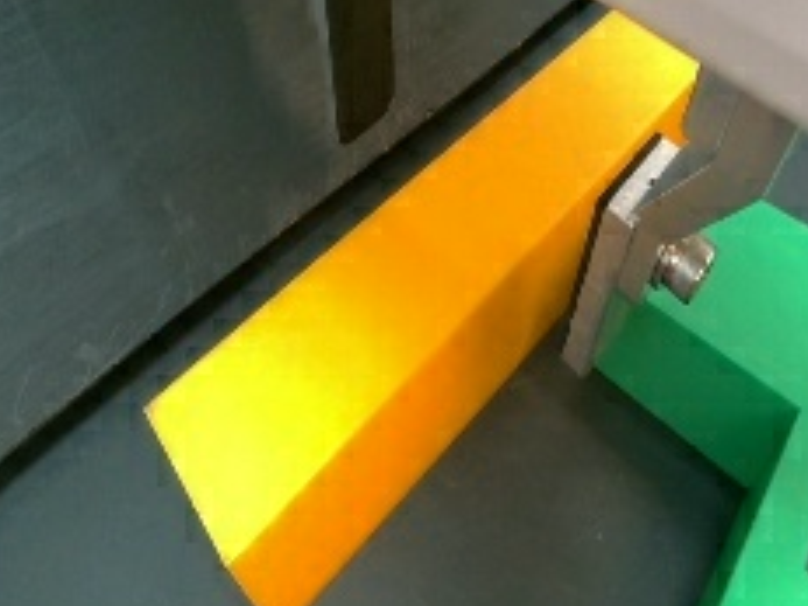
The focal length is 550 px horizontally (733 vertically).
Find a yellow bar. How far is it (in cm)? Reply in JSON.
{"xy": [302, 432], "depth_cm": 11.4}
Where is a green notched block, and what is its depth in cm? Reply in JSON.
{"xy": [771, 369], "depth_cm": 12.4}
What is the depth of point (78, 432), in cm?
16.0
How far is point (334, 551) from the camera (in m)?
0.129
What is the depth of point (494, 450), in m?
0.151
